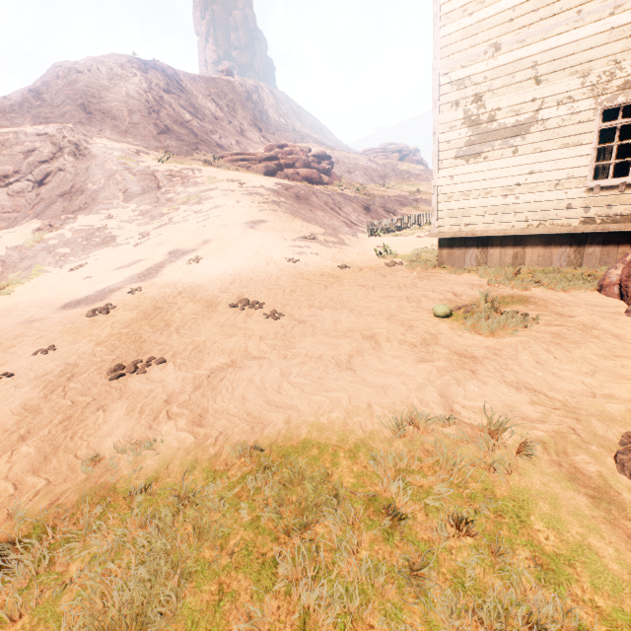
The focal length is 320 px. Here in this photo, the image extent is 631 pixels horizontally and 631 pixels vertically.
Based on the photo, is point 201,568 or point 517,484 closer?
point 201,568

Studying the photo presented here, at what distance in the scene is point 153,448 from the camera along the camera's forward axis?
9.78 feet

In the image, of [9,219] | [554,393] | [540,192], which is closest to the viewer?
[554,393]

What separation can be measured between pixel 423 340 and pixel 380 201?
1141 inches

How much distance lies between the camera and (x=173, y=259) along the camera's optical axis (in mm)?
12148

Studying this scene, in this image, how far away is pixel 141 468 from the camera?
272 centimetres

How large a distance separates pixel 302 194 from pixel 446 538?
75.9 feet

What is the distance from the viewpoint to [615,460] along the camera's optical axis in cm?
230

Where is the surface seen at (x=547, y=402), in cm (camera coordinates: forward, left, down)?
(302, -223, 84)

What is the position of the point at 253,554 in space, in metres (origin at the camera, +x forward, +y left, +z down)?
(1.93, 0.38, 1.46)

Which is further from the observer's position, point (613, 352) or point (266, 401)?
point (613, 352)

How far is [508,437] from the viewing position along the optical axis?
267 cm

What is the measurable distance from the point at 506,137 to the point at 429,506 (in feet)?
27.9

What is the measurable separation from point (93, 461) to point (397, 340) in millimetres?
3873

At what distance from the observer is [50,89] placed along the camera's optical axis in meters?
33.3

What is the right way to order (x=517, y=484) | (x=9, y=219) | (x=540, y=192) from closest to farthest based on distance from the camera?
(x=517, y=484)
(x=540, y=192)
(x=9, y=219)

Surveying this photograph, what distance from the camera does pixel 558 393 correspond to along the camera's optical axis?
3145 mm

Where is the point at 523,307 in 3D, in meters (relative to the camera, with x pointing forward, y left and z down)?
(5.56, -3.66, -0.15)

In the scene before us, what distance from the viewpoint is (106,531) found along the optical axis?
7.12 ft

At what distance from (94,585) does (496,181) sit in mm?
9678

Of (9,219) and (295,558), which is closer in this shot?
(295,558)

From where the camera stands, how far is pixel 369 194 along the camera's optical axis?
3103 centimetres

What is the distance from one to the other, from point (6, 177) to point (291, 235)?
75.6ft
